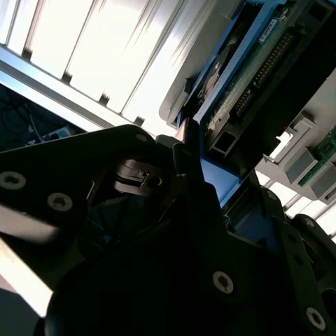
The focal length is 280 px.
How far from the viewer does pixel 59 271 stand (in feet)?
0.22

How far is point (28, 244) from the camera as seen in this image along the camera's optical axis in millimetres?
71

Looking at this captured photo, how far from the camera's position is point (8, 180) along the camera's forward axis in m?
0.07

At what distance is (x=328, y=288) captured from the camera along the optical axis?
91mm

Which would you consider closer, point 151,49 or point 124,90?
point 151,49

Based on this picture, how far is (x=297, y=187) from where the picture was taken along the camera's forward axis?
0.27 metres

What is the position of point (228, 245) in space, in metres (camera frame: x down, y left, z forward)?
(0.022, -0.017, 0.076)

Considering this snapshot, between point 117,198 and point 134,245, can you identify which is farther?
point 117,198

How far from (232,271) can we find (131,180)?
0.06 meters

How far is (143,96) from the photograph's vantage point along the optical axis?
0.27 metres

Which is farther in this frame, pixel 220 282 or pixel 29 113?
pixel 29 113

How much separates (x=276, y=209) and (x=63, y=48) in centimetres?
24.1

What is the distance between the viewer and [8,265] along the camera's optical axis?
7.1 cm

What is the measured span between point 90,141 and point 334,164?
26.9cm

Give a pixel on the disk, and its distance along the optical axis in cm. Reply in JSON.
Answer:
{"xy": [258, 70], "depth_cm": 11.1}

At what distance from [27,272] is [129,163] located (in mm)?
50

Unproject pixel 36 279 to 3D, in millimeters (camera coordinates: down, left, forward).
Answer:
(26, 30, 65)

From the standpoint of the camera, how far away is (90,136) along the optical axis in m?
0.10
